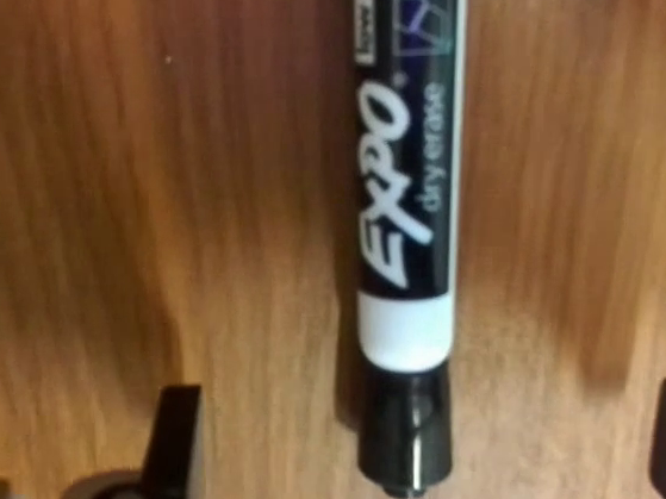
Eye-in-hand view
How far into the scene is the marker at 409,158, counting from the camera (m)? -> 0.141
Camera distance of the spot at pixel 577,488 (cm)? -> 18.4
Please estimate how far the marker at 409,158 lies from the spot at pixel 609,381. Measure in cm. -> 6.9
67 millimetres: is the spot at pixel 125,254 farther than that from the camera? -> yes
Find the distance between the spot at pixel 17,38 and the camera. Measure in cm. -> 14.6
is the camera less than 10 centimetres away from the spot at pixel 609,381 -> no
